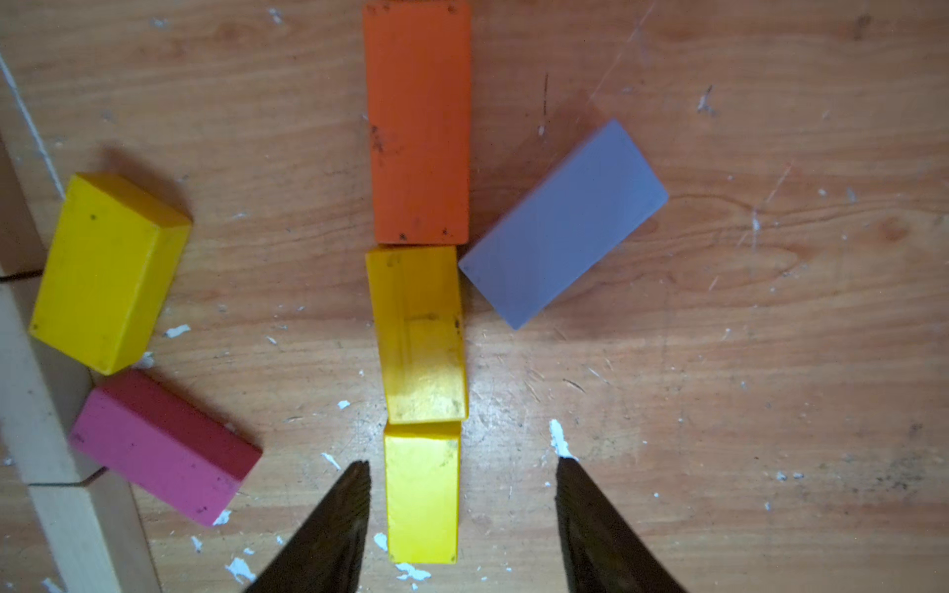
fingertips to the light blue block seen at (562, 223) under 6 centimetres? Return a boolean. False
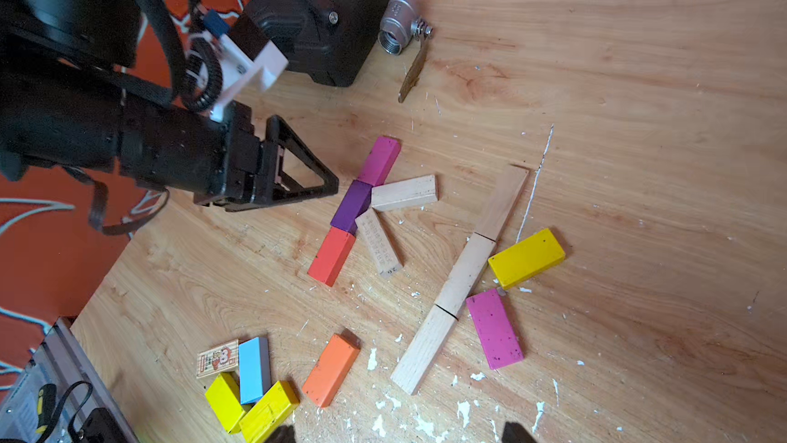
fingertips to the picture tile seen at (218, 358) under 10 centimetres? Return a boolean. False
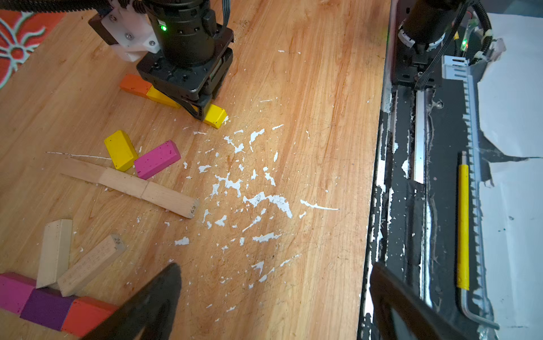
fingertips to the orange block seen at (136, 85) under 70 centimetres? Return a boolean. True
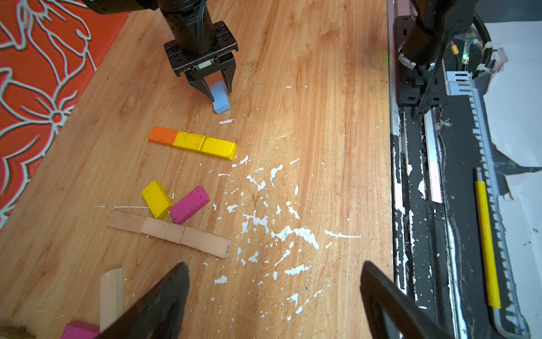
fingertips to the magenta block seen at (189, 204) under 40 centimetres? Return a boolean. True
